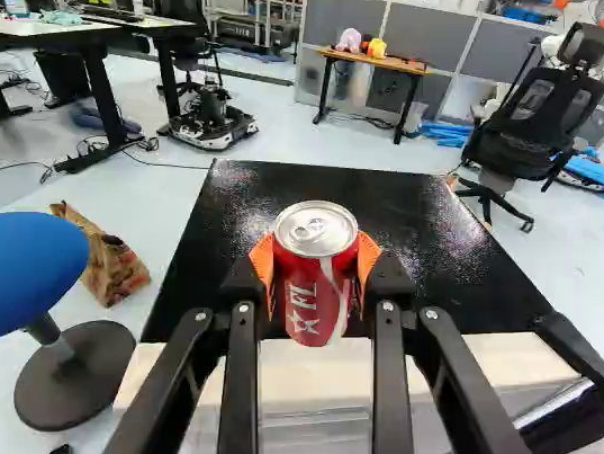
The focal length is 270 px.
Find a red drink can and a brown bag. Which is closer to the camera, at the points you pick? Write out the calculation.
Red drink can: pixel (315, 304), depth ≈ 18.4 cm
Brown bag: pixel (107, 260), depth ≈ 91.9 cm
Comparison: 18.4 < 91.9
Closer: red drink can
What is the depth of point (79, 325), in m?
0.87
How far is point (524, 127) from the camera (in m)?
1.51
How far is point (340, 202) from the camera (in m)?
0.45
